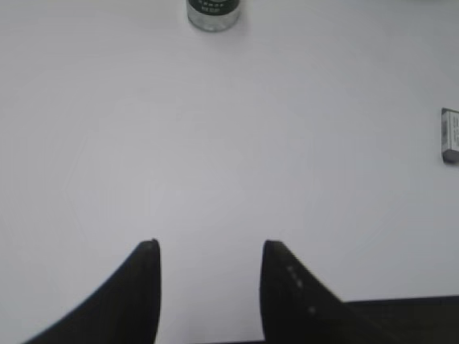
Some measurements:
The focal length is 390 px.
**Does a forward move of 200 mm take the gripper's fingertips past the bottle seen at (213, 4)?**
no

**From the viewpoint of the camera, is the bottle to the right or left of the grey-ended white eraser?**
left

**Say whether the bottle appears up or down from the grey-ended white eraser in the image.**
up

